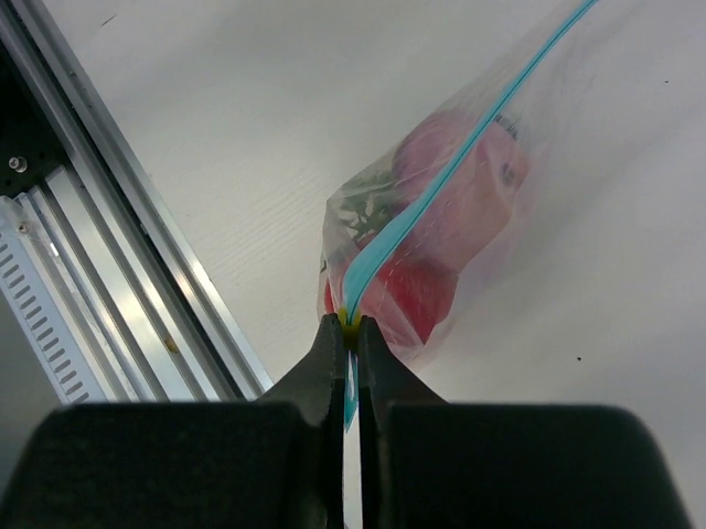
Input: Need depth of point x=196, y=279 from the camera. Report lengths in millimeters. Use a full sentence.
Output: Point x=196, y=279 appears at a camera distance of 349 millimeters.
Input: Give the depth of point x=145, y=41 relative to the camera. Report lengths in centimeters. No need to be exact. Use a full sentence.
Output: The range from the camera to point x=145, y=41 is 36 centimeters.
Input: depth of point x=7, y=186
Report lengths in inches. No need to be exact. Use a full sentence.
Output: Point x=7, y=186 lies at roughly 15 inches from the camera.
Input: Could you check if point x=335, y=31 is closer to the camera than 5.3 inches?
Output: No.
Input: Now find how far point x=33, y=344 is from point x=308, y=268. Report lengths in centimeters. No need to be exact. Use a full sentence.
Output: The Euclidean distance from point x=308, y=268 to point x=33, y=344 measures 26 centimeters.
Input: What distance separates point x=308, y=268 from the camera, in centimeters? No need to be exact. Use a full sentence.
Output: The distance between the lens and point x=308, y=268 is 33 centimeters.
